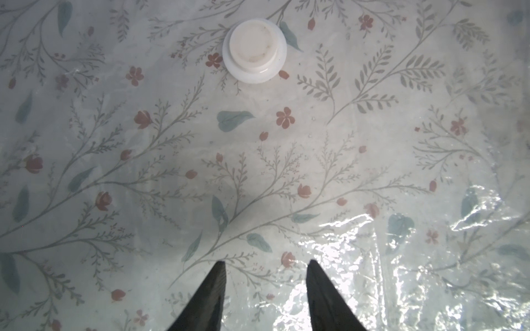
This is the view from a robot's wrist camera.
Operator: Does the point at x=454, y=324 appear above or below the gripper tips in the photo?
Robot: The point at x=454, y=324 appears below the gripper tips in the photo.
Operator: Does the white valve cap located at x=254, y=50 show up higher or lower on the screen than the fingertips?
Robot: The white valve cap located at x=254, y=50 is higher in the photo.
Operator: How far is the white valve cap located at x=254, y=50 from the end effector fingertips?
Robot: Distance is 147 millimeters.
